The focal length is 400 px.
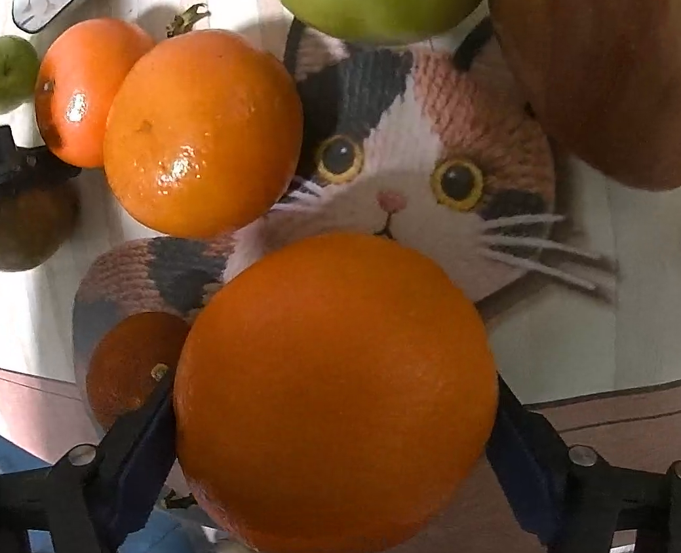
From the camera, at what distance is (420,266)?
0.089 metres

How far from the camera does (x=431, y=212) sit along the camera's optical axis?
0.120 meters

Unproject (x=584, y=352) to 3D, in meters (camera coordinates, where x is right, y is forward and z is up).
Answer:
(0.077, 0.109, -0.024)

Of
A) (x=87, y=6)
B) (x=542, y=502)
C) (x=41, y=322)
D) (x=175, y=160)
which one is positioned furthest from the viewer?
(x=41, y=322)

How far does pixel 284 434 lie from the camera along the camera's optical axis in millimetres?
73

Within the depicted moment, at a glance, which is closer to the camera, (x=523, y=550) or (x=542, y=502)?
(x=542, y=502)

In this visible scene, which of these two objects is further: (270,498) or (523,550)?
(523,550)

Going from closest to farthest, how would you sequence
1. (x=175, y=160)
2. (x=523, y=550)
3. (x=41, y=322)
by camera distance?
(x=175, y=160) < (x=523, y=550) < (x=41, y=322)

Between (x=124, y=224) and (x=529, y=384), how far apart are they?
0.179 meters

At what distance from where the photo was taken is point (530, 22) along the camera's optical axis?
6.4 centimetres

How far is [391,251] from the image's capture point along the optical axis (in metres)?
0.090

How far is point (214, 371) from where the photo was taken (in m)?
0.081

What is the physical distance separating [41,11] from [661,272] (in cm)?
32.4

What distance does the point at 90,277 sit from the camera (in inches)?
7.29

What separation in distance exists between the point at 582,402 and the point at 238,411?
10.6cm

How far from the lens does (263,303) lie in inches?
3.28

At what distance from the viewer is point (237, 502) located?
74 mm

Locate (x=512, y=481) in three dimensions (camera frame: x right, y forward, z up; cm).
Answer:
(3.9, 7.8, -4.7)

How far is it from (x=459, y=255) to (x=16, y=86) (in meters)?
0.257

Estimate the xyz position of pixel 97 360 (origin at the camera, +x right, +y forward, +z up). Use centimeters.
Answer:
(-8.8, 12.6, -3.1)

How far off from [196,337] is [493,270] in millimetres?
85

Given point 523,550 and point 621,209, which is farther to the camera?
point 523,550

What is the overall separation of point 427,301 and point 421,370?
0.015 metres
